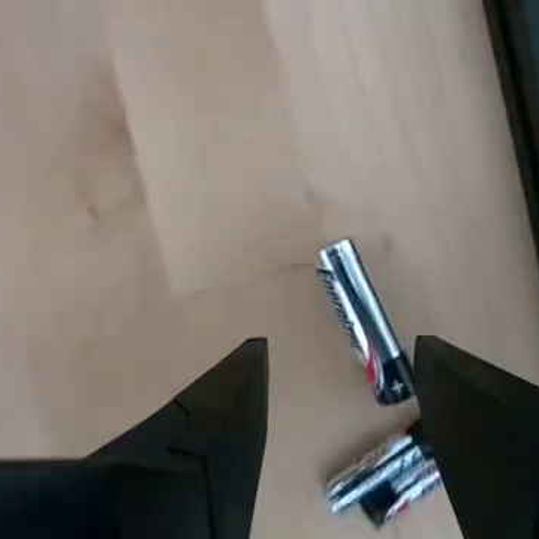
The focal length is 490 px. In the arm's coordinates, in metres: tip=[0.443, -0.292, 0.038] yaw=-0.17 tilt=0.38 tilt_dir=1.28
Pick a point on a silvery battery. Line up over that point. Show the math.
Silvery battery: pixel (357, 324)
Going straight down, the gripper lands at: (324, 335)
Error right in the image ≈ 0.009 m
Error up in the image ≈ 0.003 m
Image right, in the arm's axes = (cos(yaw), sin(yaw)) = (cos(-0.17), sin(-0.17)) = (0.986, -0.169)
Image up, in the arm's axes = (-sin(yaw), cos(yaw)) = (0.169, 0.986)
Move = error right × image right + error up × image up = 0.009 × (0.986, -0.169) + 0.003 × (0.169, 0.986) = (0.009, 0.001) m
Target = tip + move = (0.443, -0.292) + (0.009, 0.001) = (0.452, -0.291) m
Length of the move = √(0.009² + 0.001²) = 0.009 m
Lined up before moving (within 0.02 m)? 0.009 < 0.02, so yes
